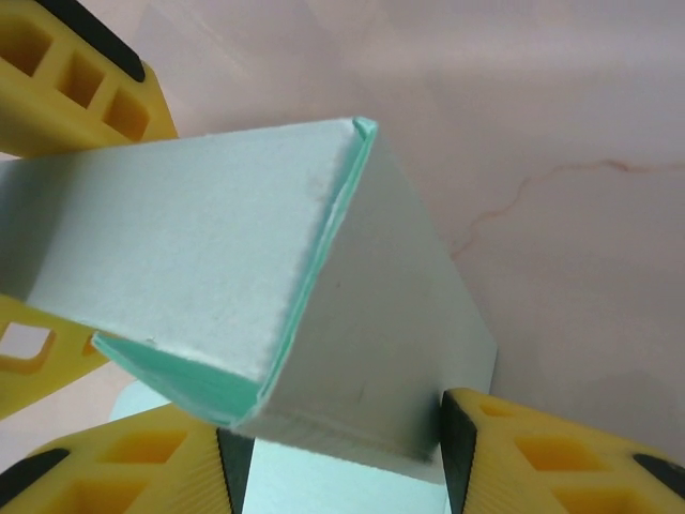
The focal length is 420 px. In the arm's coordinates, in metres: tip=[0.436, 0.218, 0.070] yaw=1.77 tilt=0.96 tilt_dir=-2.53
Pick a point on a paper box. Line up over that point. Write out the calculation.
Paper box: pixel (272, 277)
Where the gripper would land: (346, 407)
Offset right in the picture ≈ 0.015 m (as if seen from straight overhead; perspective puts the point's pixel left of the landing spot)
Offset up in the picture ≈ 0.013 m
Picture right, in the arm's axes = (cos(yaw), sin(yaw)) = (cos(1.77), sin(1.77)) = (-0.198, 0.980)
Picture up, in the arm's axes = (-sin(yaw), cos(yaw)) = (-0.980, -0.198)
Move = offset right * picture right + offset up * picture up = 0.015 * (-0.198, 0.980) + 0.013 * (-0.980, -0.198) = (-0.016, 0.012) m
Goal = tip + move = (0.436, 0.218) + (-0.016, 0.012) = (0.420, 0.230) m
Length of the move = sqrt((-0.016)^2 + 0.012^2) = 0.02000 m
Lined up already (within 0.02 m)? 0.02000 >= 0.02, so no
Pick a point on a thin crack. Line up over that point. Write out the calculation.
Thin crack: pixel (614, 165)
Where the gripper would land: (346, 407)
Offset right in the picture ≈ 0.068 m
Offset up in the picture ≈ 0.072 m
Picture right, in the arm's axes = (cos(yaw), sin(yaw)) = (cos(1.77), sin(1.77)) = (-0.198, 0.980)
Picture up, in the arm's axes = (-sin(yaw), cos(yaw)) = (-0.980, -0.198)
Move = offset right * picture right + offset up * picture up = 0.068 * (-0.198, 0.980) + 0.072 * (-0.980, -0.198) = (-0.084, 0.052) m
Goal = tip + move = (0.436, 0.218) + (-0.084, 0.052) = (0.352, 0.270) m
Length of the move = sqrt((-0.084)^2 + 0.052^2) = 0.099 m
Lined up already (within 0.02 m)? 0.099 >= 0.02, so no
